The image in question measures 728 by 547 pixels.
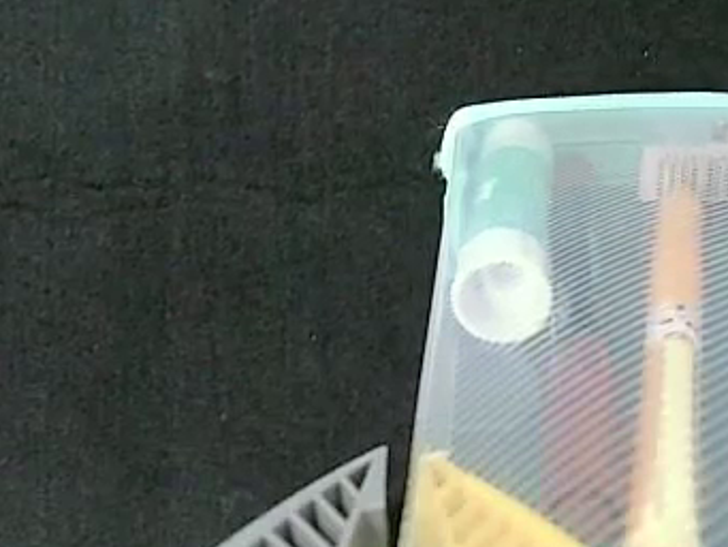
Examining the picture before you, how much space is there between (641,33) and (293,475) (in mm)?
138

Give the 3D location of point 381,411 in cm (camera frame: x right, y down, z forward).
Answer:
(0.4, 3.5, 24.2)

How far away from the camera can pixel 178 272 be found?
24.9cm

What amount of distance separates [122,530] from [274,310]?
69 millimetres

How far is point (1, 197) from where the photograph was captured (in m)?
0.255

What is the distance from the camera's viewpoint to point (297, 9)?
243 mm

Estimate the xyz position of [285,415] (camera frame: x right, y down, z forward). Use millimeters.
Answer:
(-20, 36, 246)

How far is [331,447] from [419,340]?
0.115 feet

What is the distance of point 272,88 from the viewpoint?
0.245 meters

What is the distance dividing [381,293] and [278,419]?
0.041 meters

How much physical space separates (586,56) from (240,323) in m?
0.107

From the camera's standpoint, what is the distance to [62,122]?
0.828 feet

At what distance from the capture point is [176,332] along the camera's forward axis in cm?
24.9

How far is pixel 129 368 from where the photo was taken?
0.822 ft

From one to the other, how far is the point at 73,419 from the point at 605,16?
16.6 centimetres

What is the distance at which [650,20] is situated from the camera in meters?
0.232

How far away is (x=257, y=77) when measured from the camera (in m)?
0.245

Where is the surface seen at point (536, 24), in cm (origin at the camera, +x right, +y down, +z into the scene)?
(4.2, -6.0, 23.5)
